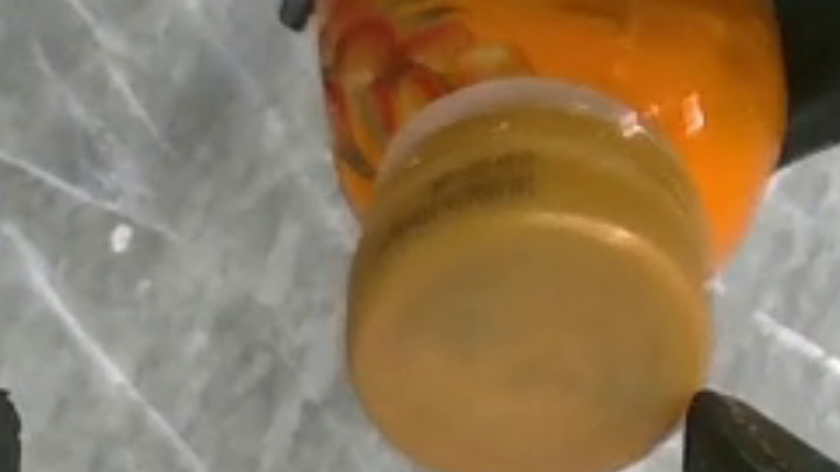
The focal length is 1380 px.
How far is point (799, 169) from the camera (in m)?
0.462
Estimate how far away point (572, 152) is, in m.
0.143
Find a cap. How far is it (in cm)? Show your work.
Pixel: (530, 319)
Endpoints: (351, 298), (705, 298)
Size in pixels = 705 - 351 = 354 px
Physical size ≈ 3.6 cm
Distance = focal length · physical size / size in pixels = 1380 · 3.6 / 354 = 14.0 cm
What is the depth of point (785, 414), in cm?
47.8
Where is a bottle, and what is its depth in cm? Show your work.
Pixel: (547, 22)
Endpoints: (336, 160), (786, 118)
Size in pixels = √((786 - 336)² + (160 - 118)²) = 452 px
Physical size ≈ 5.9 cm
Distance = focal length · physical size / size in pixels = 1380 · 5.9 / 452 = 18.0 cm
